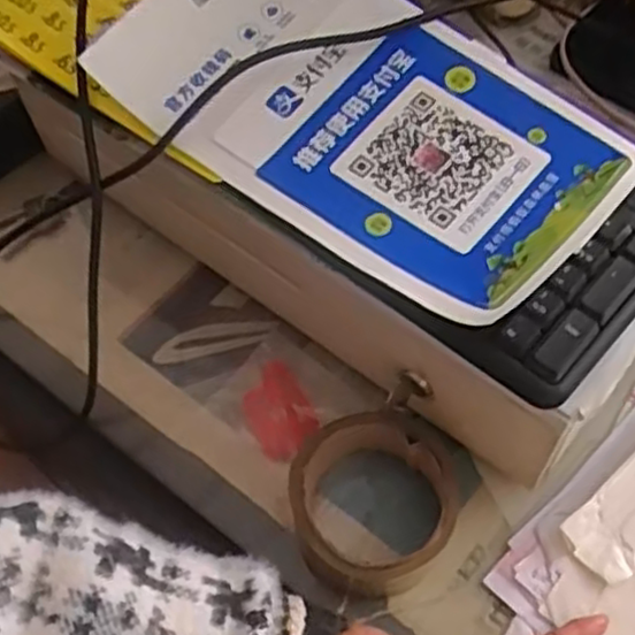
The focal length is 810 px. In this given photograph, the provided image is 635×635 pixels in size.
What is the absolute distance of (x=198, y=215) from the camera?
0.485m

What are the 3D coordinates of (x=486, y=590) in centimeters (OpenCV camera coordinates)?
(9.3, 15.1, 43.3)

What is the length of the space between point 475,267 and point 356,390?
147 mm

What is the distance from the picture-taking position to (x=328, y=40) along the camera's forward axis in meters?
0.441

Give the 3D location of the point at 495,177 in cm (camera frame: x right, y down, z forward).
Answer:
(9.0, -6.9, 40.7)

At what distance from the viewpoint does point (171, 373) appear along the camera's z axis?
521mm

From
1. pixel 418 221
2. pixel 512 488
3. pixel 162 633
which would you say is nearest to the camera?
pixel 162 633

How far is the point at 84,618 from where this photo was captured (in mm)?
300

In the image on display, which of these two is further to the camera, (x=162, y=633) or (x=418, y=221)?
(x=418, y=221)

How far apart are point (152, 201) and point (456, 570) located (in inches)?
11.28

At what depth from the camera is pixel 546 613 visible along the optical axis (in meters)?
0.420

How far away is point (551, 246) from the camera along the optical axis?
0.379 meters

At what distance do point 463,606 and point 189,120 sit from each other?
298 mm

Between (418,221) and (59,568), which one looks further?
(418,221)

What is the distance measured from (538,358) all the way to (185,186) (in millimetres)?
218

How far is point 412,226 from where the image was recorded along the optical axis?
1.316 feet

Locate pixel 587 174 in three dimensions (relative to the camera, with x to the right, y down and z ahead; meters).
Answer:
(0.136, -0.071, 0.404)

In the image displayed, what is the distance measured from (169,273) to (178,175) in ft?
0.404

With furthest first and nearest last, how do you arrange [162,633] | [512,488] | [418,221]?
[512,488] > [418,221] > [162,633]

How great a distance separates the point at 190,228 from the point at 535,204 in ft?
0.714

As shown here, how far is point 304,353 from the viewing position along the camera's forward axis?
1.694 feet

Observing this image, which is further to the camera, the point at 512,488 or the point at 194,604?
the point at 512,488

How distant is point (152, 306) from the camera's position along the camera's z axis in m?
0.551
